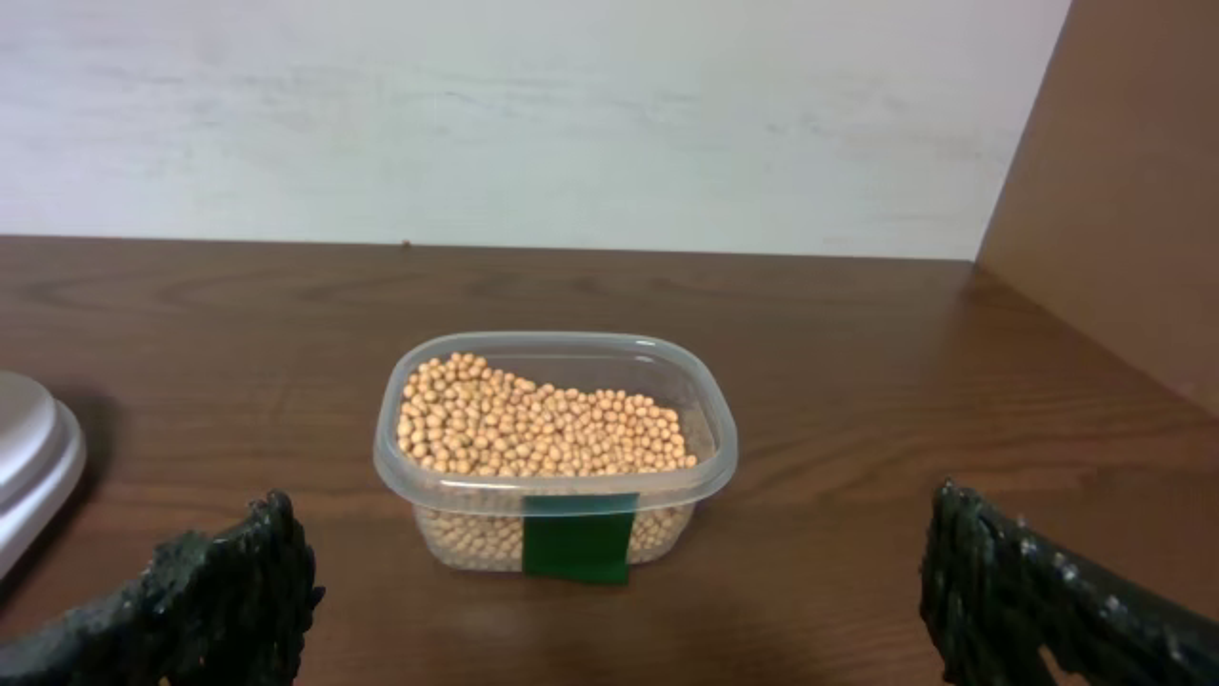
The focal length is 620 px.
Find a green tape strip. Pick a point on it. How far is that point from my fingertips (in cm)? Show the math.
Where the fingertips would meet: at (602, 566), depth ≈ 9.5 cm
Green tape strip: at (578, 544), depth ≈ 26.7 cm
Forward = object depth − fingertip depth = 26.7 − 9.5 = 17.2 cm
Right of the fingertips ≈ -1.1 cm
Down from the fingertips ≈ 5.3 cm
Total distance = √(forward² + right² + down²) = √(17.2² + (-1.1)² + 5.3²) = 18.0 cm
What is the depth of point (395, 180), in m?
0.557
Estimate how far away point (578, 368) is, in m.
0.336
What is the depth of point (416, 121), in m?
0.534
